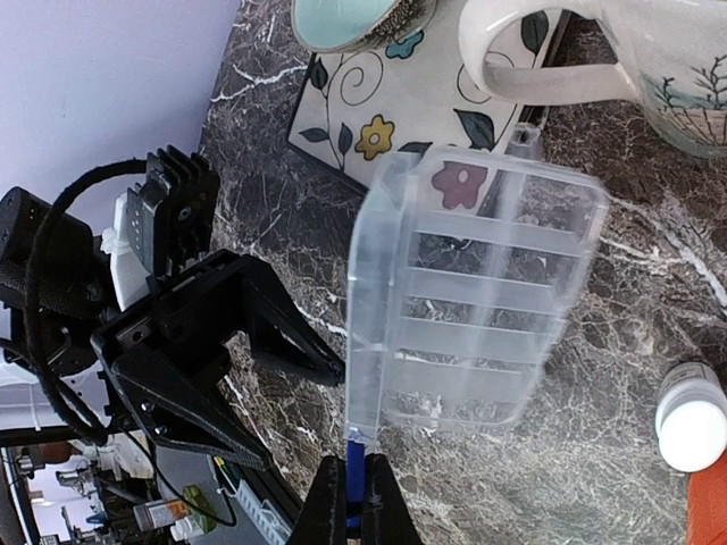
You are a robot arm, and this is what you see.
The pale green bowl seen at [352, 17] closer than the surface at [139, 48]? Yes.
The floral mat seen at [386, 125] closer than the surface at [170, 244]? No.
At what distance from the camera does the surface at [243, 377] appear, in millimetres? Approx. 430mm.
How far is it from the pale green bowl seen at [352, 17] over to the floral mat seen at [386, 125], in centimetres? Approx. 8.6cm.
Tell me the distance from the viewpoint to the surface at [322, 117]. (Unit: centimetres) Approx. 30.8cm.
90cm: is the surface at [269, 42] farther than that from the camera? No.
